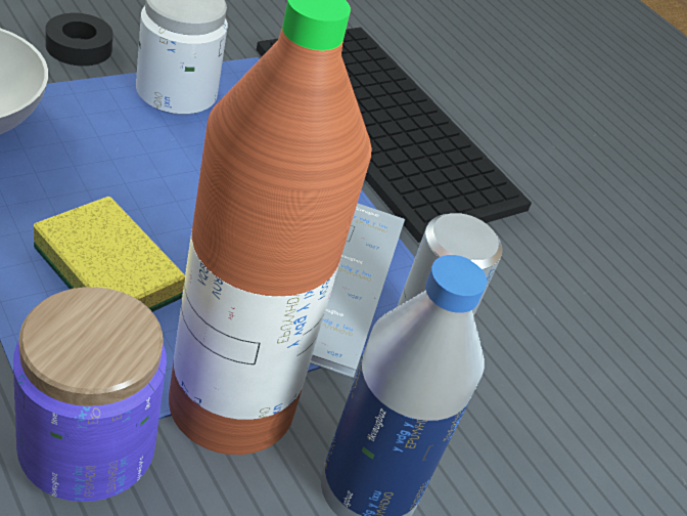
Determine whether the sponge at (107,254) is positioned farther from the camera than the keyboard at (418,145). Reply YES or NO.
NO
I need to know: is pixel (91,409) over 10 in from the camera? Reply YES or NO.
YES
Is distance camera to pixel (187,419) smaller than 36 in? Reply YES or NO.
YES
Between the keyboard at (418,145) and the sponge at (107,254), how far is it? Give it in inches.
Just about 13.1 in.
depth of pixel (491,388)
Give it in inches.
Approximately 28.3 in.
